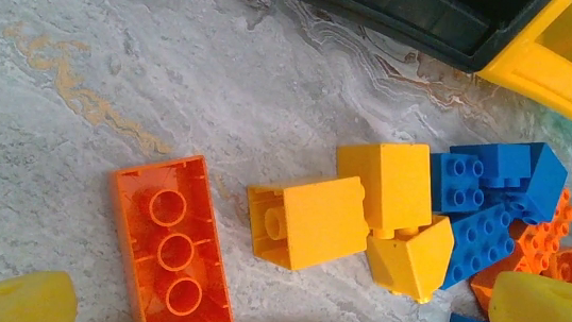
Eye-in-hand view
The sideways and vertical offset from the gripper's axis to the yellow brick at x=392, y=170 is 5.0 cm right and 2.2 cm down.
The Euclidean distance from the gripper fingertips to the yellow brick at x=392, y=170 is 10.8 cm.
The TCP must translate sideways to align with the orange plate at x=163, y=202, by 4.3 cm left.
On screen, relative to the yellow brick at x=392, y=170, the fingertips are lower.
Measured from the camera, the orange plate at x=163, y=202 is 15.1 cm away.
